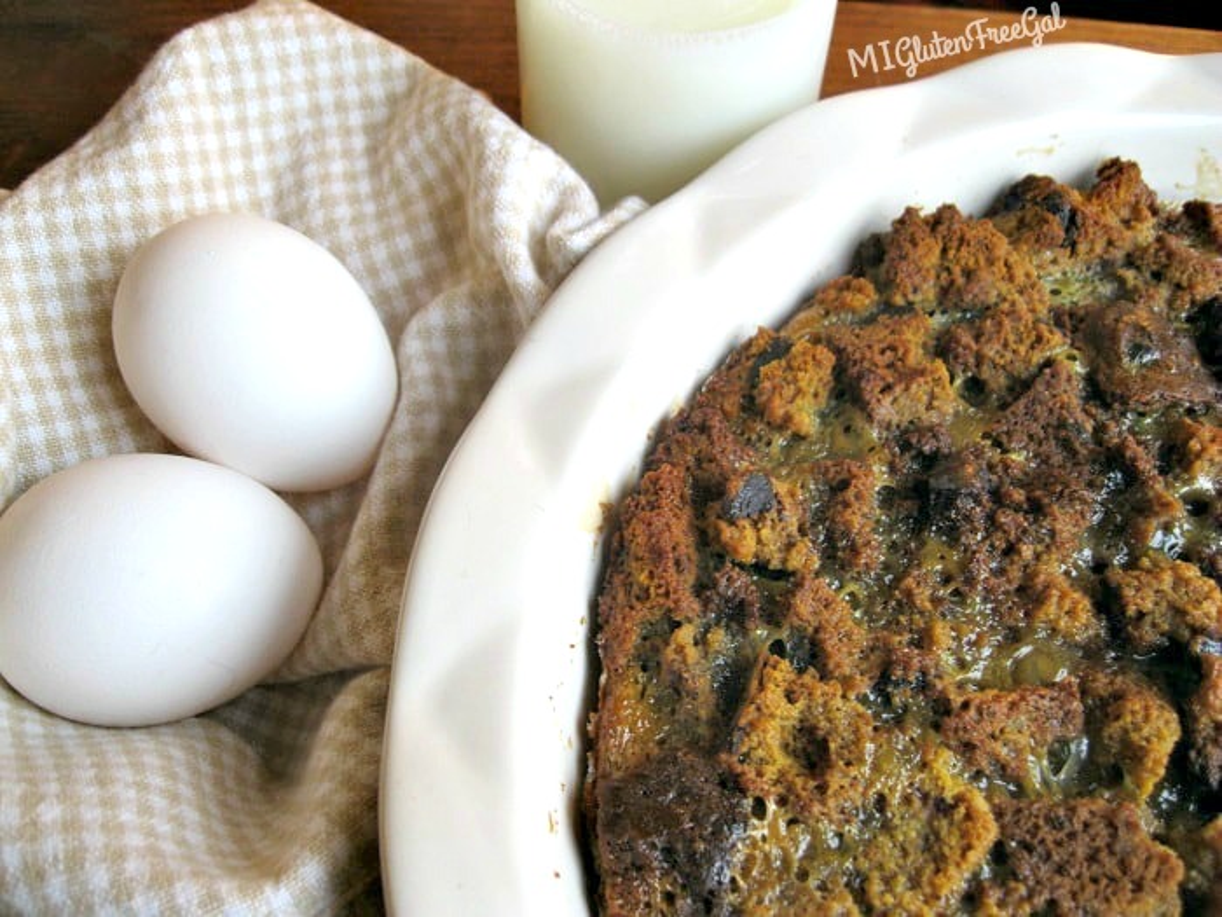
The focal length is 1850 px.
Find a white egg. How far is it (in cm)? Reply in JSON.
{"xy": [255, 350], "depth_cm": 32.8}
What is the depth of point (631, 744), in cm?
29.2
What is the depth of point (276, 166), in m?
0.380
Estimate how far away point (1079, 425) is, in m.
0.313
